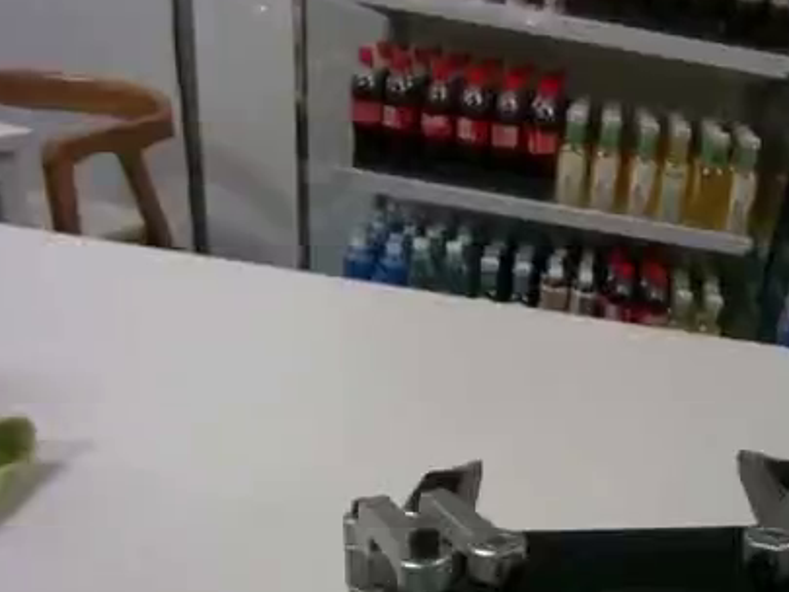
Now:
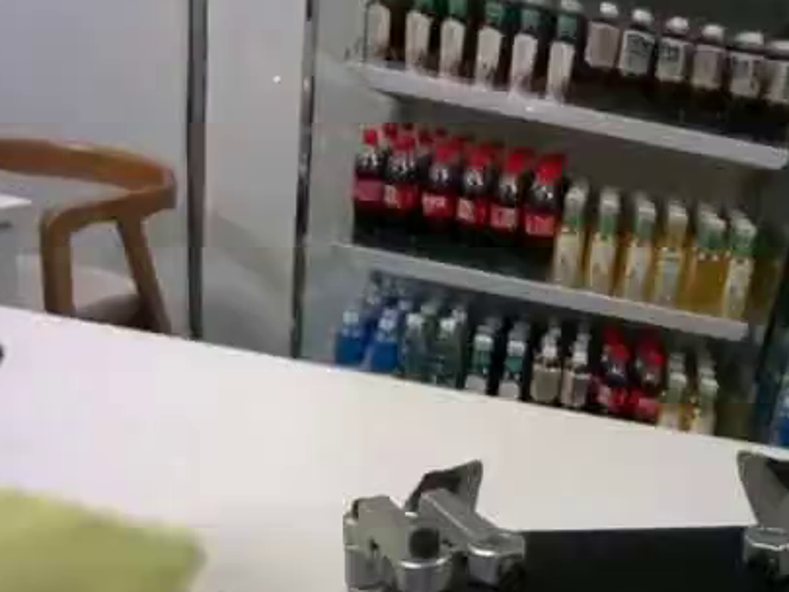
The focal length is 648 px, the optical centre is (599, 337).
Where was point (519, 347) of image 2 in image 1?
[525, 268]
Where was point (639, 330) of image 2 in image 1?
[644, 247]
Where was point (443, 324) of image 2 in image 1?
[449, 247]
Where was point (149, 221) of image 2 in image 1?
[148, 151]
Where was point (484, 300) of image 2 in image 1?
[489, 222]
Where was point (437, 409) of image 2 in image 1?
[448, 318]
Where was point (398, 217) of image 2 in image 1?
[399, 139]
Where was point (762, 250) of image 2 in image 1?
[767, 163]
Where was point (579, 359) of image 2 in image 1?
[585, 278]
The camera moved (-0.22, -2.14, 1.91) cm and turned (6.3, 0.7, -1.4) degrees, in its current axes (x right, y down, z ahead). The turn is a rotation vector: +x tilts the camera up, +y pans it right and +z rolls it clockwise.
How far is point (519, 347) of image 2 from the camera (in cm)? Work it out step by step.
Match in image 1: (525, 268)
Lens distortion: small
With the camera's turn undone = (525, 268) rotated by (-6.3, -0.7, 1.4) degrees = (518, 338)
Shift in y = 338 − 347 = -9 px, too small to triangulate
Depth by eye ≈ 140.9 cm
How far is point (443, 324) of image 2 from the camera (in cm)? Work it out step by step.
Match in image 1: (449, 247)
Lens distortion: small
With the camera's turn undone = (449, 247) rotated by (-6.3, -0.7, 1.4) degrees = (443, 315)
Shift in y = 315 − 324 = -9 px, too small to triangulate
Depth by eye ≈ 140.0 cm
